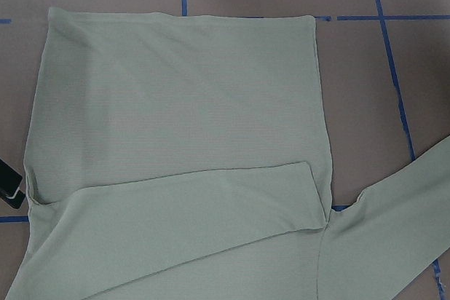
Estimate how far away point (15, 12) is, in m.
0.98
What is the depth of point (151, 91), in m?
0.92
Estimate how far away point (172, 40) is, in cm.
97.2
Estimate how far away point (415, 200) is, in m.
0.85
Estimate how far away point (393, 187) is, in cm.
86.7
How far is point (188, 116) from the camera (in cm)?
90.7
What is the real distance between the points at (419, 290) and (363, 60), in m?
0.44
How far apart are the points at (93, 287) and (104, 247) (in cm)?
6.4
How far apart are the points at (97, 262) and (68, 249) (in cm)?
5.3
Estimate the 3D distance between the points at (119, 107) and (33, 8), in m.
0.29
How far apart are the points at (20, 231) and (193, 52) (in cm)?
44.5
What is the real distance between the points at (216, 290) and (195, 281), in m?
0.04
